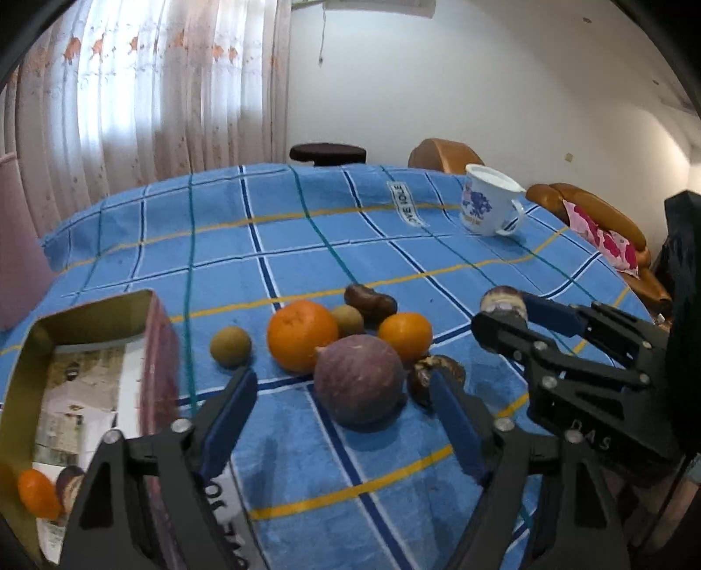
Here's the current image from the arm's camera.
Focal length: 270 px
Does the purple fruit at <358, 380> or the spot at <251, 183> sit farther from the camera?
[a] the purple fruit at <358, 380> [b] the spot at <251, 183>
b
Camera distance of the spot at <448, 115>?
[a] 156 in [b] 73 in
b
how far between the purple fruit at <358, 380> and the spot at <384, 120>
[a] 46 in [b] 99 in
b
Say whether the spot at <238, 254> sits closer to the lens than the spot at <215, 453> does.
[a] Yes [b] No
b
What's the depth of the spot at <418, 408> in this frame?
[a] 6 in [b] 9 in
a
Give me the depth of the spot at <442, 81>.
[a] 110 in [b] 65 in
b
